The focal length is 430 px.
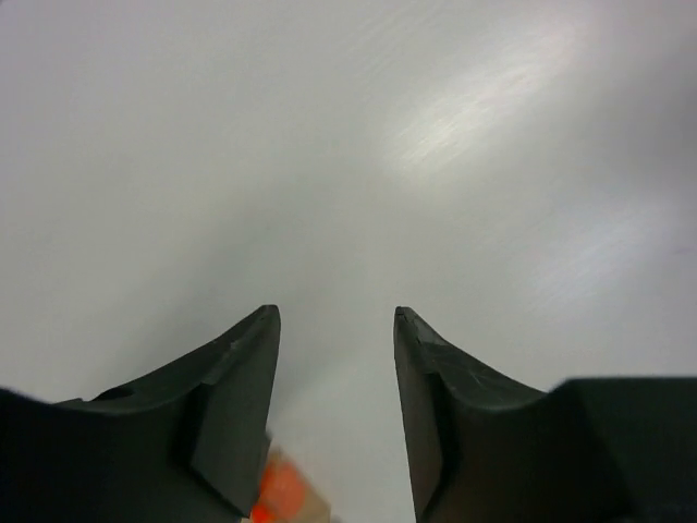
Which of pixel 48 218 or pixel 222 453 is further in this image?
pixel 48 218

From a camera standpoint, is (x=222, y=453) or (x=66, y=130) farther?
(x=66, y=130)

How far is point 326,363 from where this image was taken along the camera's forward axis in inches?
12.89

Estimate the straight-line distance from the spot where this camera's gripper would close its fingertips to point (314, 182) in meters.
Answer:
0.170

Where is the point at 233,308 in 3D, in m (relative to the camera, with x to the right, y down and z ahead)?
(-0.089, 0.031, 0.320)

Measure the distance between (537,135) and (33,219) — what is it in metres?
0.367

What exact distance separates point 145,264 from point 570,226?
31.1 cm

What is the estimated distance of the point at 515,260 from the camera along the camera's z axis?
309 mm

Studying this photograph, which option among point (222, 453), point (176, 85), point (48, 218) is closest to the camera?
point (222, 453)

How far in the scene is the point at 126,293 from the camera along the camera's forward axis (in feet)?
1.047

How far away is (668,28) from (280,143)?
267 millimetres

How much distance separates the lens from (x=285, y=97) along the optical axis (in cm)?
28.9

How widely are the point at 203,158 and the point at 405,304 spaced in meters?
0.179

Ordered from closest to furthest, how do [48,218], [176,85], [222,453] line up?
[222,453] → [176,85] → [48,218]

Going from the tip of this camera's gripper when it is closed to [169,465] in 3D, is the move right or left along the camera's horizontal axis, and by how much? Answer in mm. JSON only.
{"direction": "left", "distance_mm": 22}

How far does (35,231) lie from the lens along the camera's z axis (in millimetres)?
311

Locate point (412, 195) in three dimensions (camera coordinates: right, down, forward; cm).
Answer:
(4.3, -5.1, 30.1)

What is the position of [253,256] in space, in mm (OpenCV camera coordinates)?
(-72, -8, 312)

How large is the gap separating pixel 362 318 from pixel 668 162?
242mm

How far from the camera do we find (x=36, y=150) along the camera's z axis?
299mm

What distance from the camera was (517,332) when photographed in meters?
0.319

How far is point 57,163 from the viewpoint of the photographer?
30.1cm

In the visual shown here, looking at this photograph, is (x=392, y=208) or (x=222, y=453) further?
(x=392, y=208)

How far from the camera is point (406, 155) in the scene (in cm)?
29.5

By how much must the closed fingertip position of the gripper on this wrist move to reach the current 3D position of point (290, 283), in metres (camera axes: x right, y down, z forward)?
(-0.039, -0.004, 0.166)

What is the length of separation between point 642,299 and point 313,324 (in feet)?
0.806

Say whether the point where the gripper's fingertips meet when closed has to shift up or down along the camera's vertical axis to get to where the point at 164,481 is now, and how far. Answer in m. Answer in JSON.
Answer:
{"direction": "down", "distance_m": 0.016}
